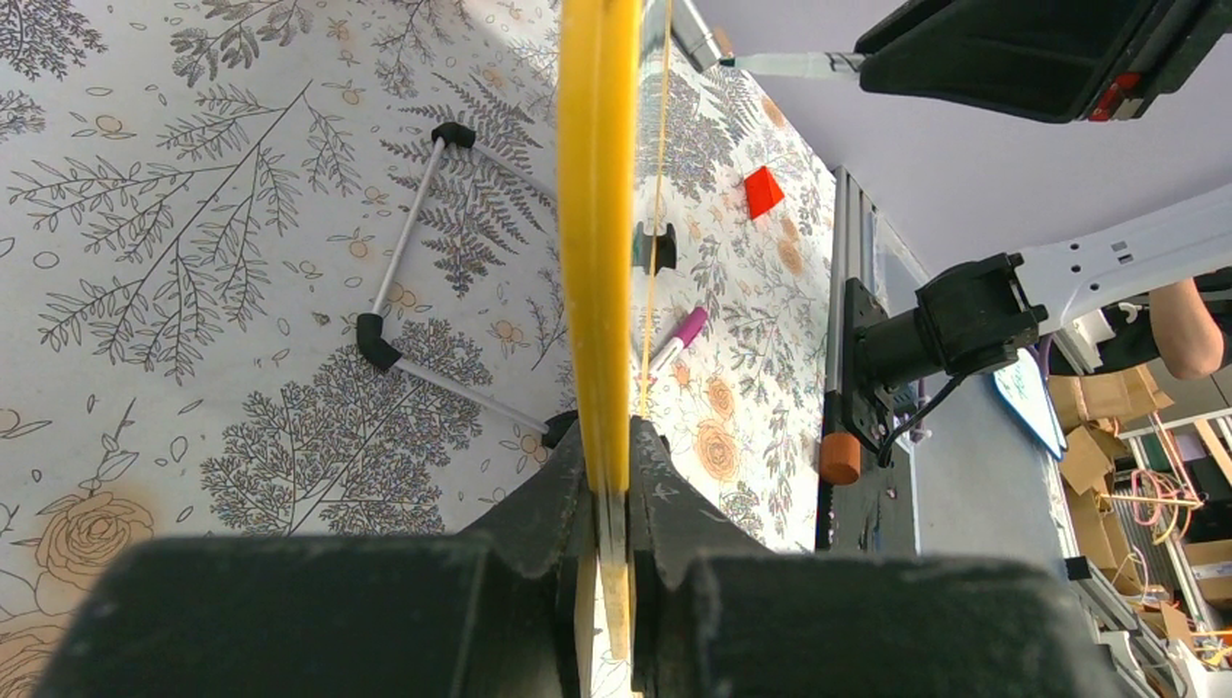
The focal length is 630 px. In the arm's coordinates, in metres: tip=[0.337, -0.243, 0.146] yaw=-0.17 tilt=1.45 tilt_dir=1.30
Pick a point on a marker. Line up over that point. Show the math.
Marker: pixel (690, 327)
Spot straight below the gripper: (382, 546)
Gap right in the picture ≈ 0.175 m
Gap up in the picture ≈ 0.173 m
Picture right, in the arm's axes = (cos(yaw), sin(yaw)) = (cos(-0.17), sin(-0.17)) = (0.986, -0.169)
Picture up, in the arm's axes = (-sin(yaw), cos(yaw)) = (0.169, 0.986)
Move = gap right · picture right + gap up · picture up = 0.175 · (0.986, -0.169) + 0.173 · (0.169, 0.986) = (0.202, 0.141) m
Target = tip + move = (0.337, -0.243) + (0.202, 0.141) = (0.539, -0.102) m
Length of the move = √(0.202² + 0.141²) = 0.246 m
Lined up already (within 0.02 m)? 0.246 ≥ 0.02, so no
